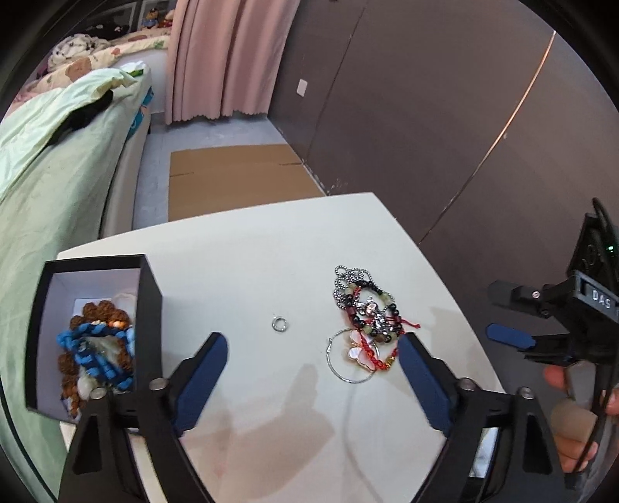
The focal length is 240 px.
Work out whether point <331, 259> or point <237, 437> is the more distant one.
Point <331, 259>.
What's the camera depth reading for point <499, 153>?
0.39 metres.
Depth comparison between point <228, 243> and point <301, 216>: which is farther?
Point <301, 216>.
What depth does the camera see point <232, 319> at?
0.19 metres.
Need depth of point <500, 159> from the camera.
0.39 metres.
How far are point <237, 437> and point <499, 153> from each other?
0.70 metres.
